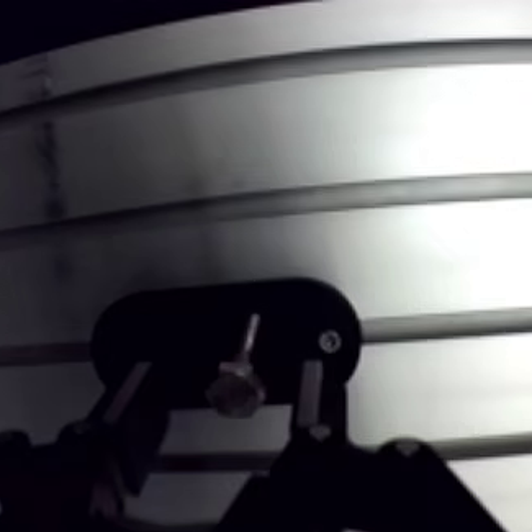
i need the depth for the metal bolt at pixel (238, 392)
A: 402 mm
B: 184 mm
B
